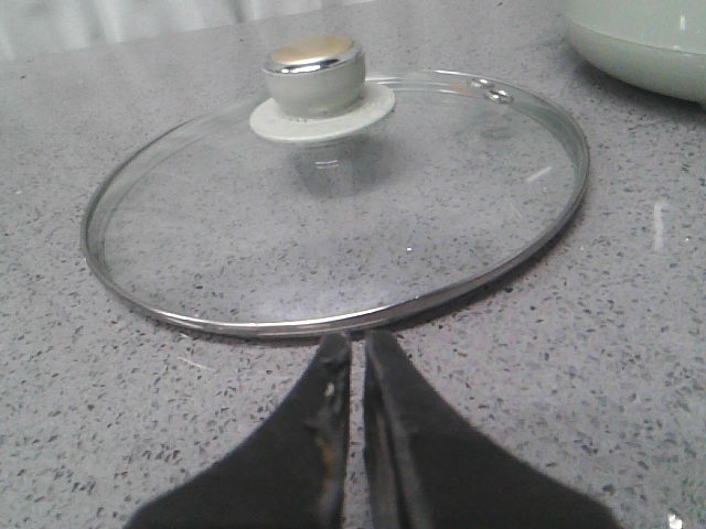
What's the camera depth reading for the pale knob @ x=317, y=74? Reply in plain English. From the viewpoint of this photo, the pale knob @ x=317, y=74 is 23.4 centimetres away.
Work out how far pixel x=169, y=315 is from the pale knob @ x=317, y=74. Reply in plain English. In the real scene, pixel x=169, y=315 and the pale knob @ x=317, y=74 are separated by 11.7 centimetres, point to point.
Say the depth of pixel x=588, y=390. Reply in plain English. Pixel x=588, y=390 appears at a camera distance of 15.7 centimetres.
In the actual world, pixel x=297, y=223 is how far from pixel x=588, y=390? Reply in plain English. Going straight from pixel x=297, y=223 to pixel x=588, y=390 covers 14.3 centimetres.
Which is further into the scene, pixel x=501, y=127 or pixel x=201, y=345? Reply in plain English. Checking pixel x=501, y=127 against pixel x=201, y=345, the farther from the camera turns out to be pixel x=501, y=127.
Nearer to camera: pixel x=360, y=321, or pixel x=297, y=223? Reply in plain English. In this photo, of pixel x=360, y=321 and pixel x=297, y=223, the one closer to the camera is pixel x=360, y=321.
the depth at pixel x=169, y=315? Reply in plain English. The camera is separated from pixel x=169, y=315 by 20.8 centimetres.
Let me know whether pixel x=152, y=476 is farther from the camera than 7 centimetres. Write 1 for yes and 0 for no. 1
